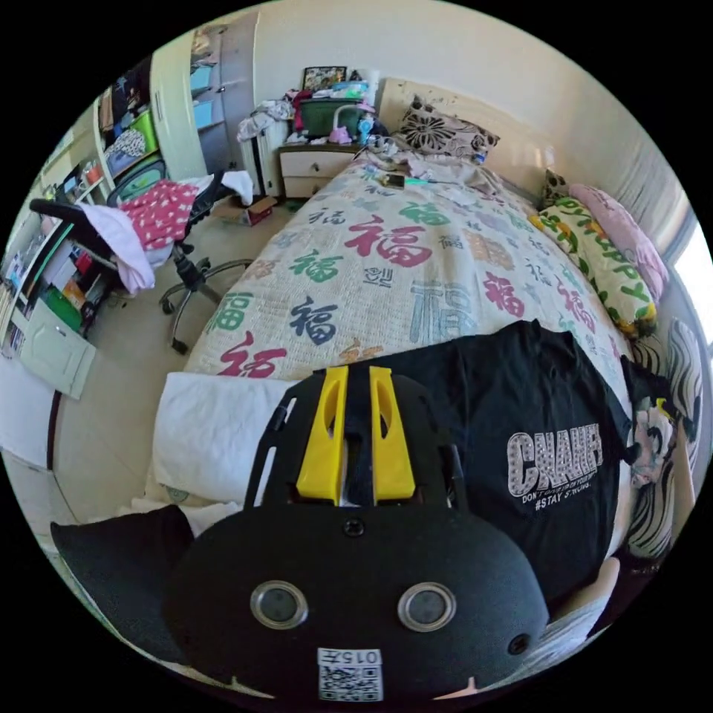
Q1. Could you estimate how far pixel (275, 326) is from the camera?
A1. 42.9 cm

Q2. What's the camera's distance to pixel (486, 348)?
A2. 42.7 cm

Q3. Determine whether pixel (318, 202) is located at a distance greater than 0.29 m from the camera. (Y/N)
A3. Y

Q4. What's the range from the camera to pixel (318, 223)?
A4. 62.3 cm

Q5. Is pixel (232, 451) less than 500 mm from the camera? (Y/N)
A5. Y

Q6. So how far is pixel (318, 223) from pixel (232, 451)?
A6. 72.0 cm

